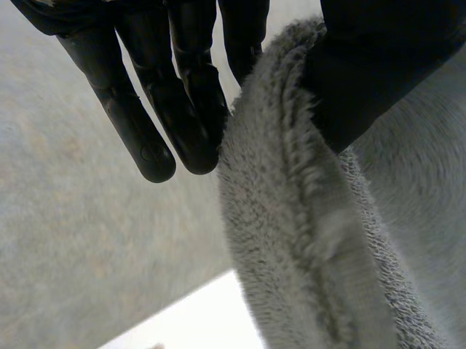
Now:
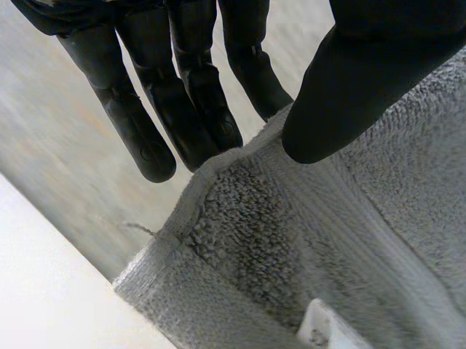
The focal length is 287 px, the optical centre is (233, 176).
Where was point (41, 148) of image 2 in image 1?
out of view
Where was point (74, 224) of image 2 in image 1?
out of view
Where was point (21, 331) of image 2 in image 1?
out of view
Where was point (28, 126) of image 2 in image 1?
out of view
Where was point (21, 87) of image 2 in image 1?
out of view
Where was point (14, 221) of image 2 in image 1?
out of view
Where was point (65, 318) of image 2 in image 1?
out of view
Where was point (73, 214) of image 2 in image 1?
out of view
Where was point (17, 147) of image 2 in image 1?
out of view
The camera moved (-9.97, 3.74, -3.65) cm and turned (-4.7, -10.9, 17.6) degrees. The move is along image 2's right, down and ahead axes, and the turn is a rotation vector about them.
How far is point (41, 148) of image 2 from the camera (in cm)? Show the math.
Match in image 1: out of view, so can't triangulate
Depth ≈ 62.9 cm
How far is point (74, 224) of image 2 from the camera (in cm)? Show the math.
Match in image 1: out of view, so can't triangulate
Depth ≈ 64.1 cm
